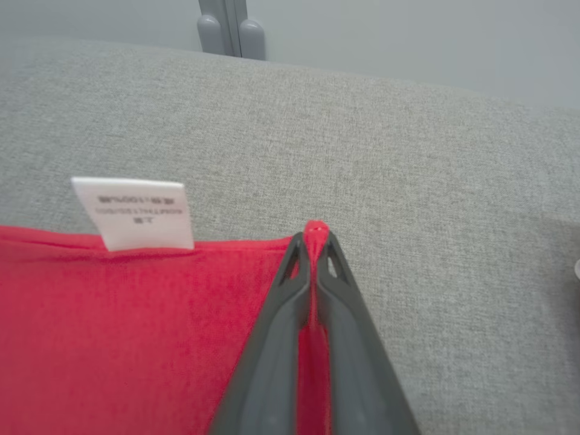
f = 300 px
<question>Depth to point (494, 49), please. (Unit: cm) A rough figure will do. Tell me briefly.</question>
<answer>Somewhere near 41 cm.</answer>
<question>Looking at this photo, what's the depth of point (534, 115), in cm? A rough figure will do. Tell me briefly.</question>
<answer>Around 21 cm.</answer>
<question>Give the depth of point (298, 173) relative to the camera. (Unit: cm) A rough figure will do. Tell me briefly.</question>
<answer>It's about 17 cm away.</answer>
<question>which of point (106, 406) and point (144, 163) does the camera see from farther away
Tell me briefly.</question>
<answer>The farther one is point (144, 163).</answer>
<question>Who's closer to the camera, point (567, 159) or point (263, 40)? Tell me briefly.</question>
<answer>Point (567, 159), by the look of it.</answer>
